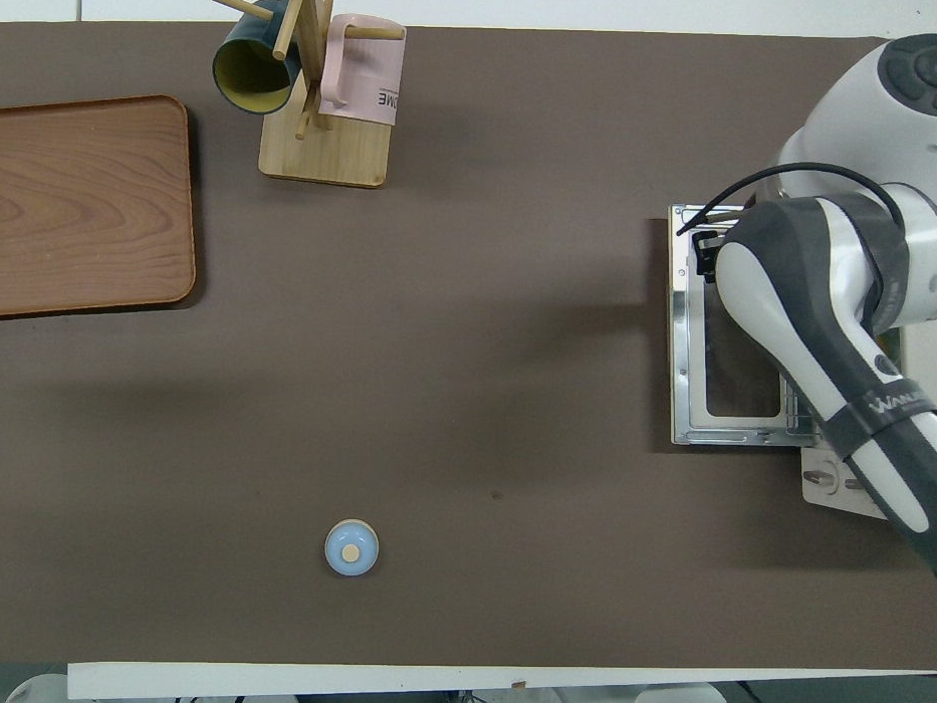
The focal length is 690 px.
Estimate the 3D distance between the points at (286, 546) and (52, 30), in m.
0.718
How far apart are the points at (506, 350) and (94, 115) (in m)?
0.598
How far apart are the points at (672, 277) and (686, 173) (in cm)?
15.2
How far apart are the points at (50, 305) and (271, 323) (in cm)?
27.1
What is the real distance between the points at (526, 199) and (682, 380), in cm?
28.9
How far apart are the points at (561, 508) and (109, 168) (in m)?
0.701
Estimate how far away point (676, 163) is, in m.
0.877
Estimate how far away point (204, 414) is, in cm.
84.4
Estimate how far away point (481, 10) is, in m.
0.888
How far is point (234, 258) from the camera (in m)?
0.861
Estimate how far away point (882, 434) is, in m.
0.386
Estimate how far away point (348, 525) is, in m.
0.811
